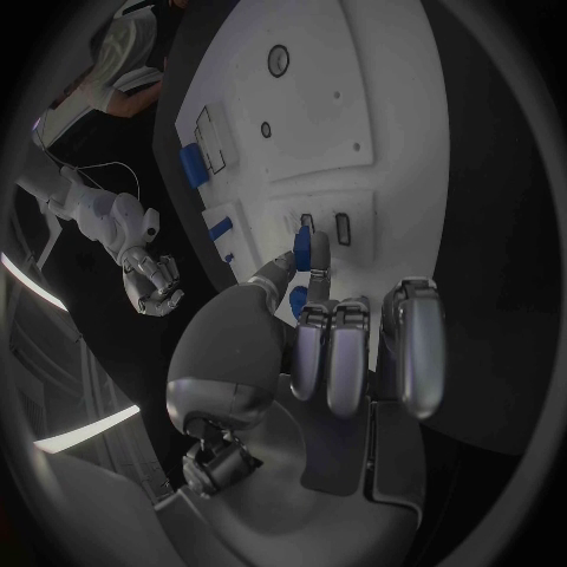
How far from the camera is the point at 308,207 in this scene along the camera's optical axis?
0.459ft

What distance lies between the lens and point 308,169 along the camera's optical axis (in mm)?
119

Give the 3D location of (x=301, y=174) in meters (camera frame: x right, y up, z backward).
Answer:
(0.013, 0.077, -0.126)

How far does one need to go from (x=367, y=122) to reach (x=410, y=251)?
81 mm

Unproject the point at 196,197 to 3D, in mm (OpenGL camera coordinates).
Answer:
(-218, 170, -332)

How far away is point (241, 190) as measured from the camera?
20.4cm

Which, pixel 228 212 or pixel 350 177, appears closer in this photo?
pixel 350 177

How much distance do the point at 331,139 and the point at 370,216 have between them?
0.05 meters

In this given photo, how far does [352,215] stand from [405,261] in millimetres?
54

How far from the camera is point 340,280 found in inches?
6.79

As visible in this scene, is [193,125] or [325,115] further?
[193,125]

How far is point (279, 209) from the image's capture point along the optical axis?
0.17 meters

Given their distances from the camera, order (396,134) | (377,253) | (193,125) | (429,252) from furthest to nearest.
(193,125)
(377,253)
(429,252)
(396,134)

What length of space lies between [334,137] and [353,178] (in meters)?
0.03

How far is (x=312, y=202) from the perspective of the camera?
0.14 m

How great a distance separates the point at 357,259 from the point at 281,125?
114 mm

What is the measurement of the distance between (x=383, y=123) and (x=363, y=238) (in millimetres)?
71

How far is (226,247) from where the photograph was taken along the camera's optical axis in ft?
1.01

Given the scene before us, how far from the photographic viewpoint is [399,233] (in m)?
0.10

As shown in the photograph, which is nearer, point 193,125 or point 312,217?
point 312,217

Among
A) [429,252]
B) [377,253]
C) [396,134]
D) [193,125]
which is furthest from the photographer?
[193,125]

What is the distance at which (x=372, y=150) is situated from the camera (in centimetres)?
8.1

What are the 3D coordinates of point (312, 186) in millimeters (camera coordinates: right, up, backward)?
(23, 72, -134)
